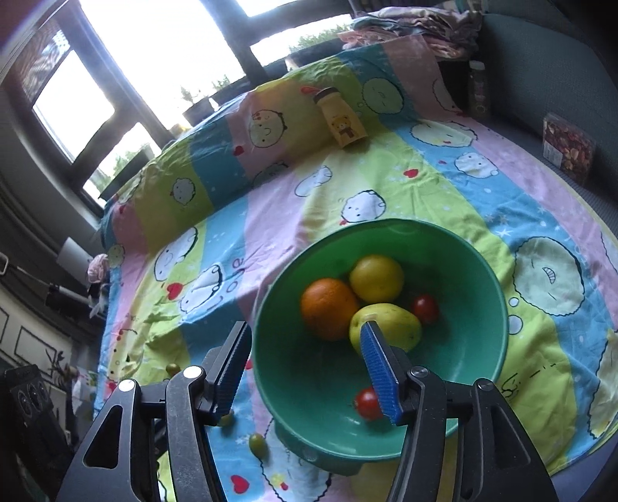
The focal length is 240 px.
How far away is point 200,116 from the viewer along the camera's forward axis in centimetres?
104.3

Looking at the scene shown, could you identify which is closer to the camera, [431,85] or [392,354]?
[392,354]

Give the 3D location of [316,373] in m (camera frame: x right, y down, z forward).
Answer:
(0.010, 0.109, 0.221)

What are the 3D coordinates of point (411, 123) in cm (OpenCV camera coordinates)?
(24.9, -33.5, 45.7)

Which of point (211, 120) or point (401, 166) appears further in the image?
point (211, 120)

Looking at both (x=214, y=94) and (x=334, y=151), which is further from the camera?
(x=214, y=94)

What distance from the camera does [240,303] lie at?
306mm

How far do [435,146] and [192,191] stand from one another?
58.9 centimetres

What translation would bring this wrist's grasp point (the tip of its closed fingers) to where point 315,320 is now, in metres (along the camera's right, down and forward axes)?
(0.007, 0.015, 0.086)

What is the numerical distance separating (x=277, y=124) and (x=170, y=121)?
94.4 centimetres

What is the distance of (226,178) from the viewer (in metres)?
0.55

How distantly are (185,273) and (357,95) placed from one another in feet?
1.82

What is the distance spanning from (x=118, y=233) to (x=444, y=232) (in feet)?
2.71

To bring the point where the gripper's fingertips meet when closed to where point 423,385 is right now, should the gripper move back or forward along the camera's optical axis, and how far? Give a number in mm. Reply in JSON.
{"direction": "back", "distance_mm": 65}

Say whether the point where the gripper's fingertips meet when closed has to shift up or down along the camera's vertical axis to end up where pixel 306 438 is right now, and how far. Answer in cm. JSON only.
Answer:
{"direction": "down", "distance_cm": 7.9}

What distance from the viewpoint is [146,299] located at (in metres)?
0.48

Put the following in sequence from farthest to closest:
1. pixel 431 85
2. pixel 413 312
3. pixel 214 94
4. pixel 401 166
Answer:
pixel 214 94, pixel 431 85, pixel 401 166, pixel 413 312

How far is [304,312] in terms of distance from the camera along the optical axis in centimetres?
22.1

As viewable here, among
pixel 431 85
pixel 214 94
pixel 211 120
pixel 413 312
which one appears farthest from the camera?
pixel 214 94

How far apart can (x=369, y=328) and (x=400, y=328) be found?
90 millimetres

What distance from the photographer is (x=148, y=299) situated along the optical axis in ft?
1.55

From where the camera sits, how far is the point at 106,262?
2.134 ft

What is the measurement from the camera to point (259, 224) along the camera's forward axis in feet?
1.37

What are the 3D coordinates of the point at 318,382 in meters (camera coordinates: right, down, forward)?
(0.012, 0.116, 0.214)

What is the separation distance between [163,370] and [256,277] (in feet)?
0.77

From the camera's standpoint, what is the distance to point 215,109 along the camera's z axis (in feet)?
3.43

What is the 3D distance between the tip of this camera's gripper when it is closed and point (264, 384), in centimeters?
7.5
